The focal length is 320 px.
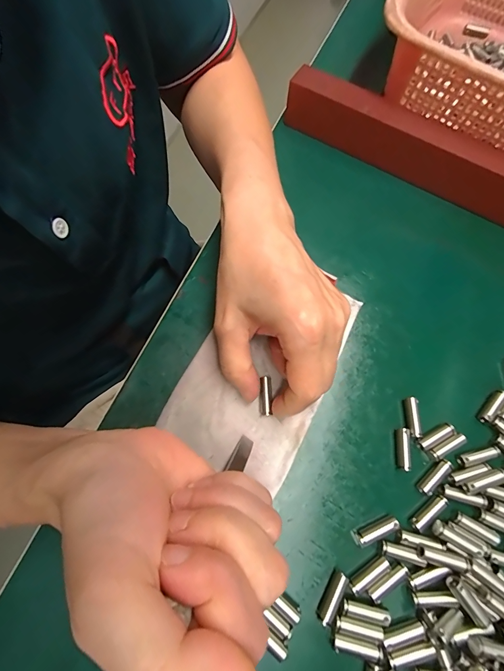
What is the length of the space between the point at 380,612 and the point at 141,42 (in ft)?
1.16

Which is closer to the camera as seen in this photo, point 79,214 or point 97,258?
point 79,214

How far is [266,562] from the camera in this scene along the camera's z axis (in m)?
0.11

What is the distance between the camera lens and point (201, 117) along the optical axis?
0.802 ft

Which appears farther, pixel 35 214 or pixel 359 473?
pixel 359 473

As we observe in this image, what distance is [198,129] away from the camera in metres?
0.25

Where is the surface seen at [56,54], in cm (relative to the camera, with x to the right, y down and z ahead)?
(-9.0, -12.8, 14.7)

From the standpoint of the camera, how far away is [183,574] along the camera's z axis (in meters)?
0.10

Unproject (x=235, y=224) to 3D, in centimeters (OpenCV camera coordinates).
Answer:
(-0.9, -6.3, 18.1)

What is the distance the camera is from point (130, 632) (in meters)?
0.08

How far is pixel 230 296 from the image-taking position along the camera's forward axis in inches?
6.95

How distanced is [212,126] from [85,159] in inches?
4.07

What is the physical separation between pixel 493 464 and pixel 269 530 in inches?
6.32

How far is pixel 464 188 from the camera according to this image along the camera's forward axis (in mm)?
261

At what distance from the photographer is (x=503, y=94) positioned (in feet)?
0.73

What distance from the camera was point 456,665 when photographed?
16.2 cm

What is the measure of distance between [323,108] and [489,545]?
0.33 meters

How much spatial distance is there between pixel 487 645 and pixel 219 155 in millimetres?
315

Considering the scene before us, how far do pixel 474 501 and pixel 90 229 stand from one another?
11.13 inches

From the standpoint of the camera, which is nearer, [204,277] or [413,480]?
[413,480]

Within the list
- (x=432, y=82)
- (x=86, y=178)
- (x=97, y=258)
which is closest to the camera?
(x=86, y=178)

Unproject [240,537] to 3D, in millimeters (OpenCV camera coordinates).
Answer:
(-4, 71, 112)

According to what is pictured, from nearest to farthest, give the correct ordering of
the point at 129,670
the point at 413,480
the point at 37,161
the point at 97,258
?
the point at 129,670 → the point at 37,161 → the point at 413,480 → the point at 97,258
